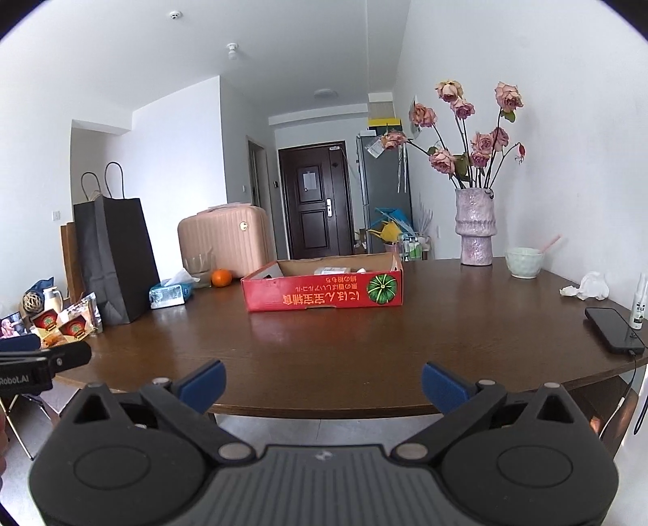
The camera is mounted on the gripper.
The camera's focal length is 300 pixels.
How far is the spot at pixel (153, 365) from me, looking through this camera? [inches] Approx. 15.9 inches.
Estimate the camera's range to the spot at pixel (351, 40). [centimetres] Approx. 214.2 centimetres.
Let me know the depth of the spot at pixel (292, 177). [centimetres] Approx. 491.6 centimetres.
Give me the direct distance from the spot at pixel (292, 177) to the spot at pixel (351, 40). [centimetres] Approx. 292.7 centimetres.
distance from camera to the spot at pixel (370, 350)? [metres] Approx. 0.404 metres.
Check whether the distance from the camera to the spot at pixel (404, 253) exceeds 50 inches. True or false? True.
